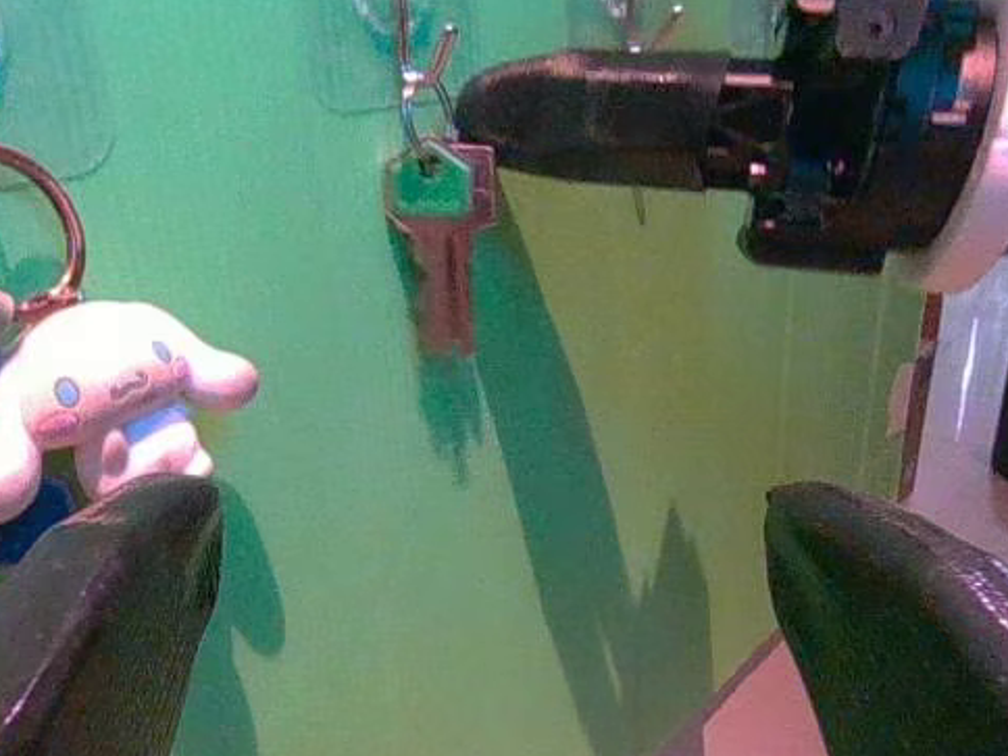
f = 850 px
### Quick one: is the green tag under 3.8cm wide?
Yes.

